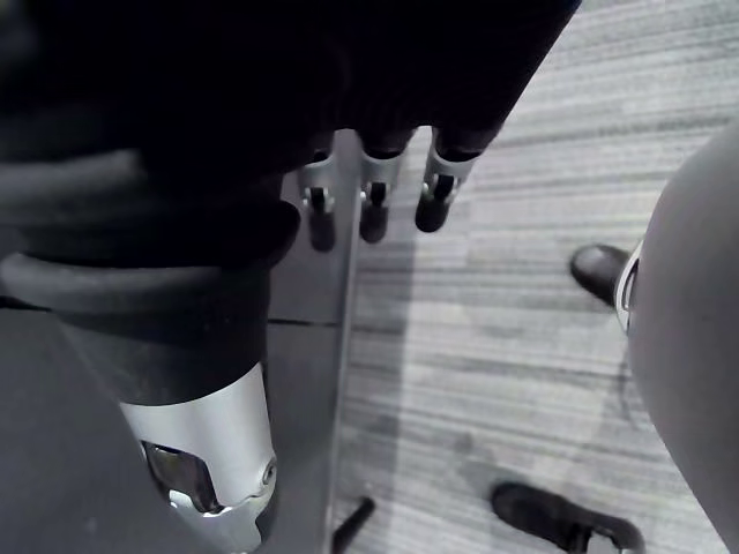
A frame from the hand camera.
The z-distance from the camera to the floor @ (498, 322) is 57.1 centimeters.
From where the picture was taken, point (729, 382) is about 16.2 centimeters away.
The z-distance from the camera to point (681, 327) is 19.3 centimeters.
The vector from point (464, 381) to the floor @ (498, 322) has a length of 11.3 centimeters.
The distance from the camera to point (365, 331) comes out to 68.3 centimeters.
The depth of point (405, 315) is 64.8 centimeters.
The distance from the camera to point (454, 440) comes out to 58.4 centimeters.
Given point (464, 381) and point (43, 328), the farther one from the lens is point (464, 381).
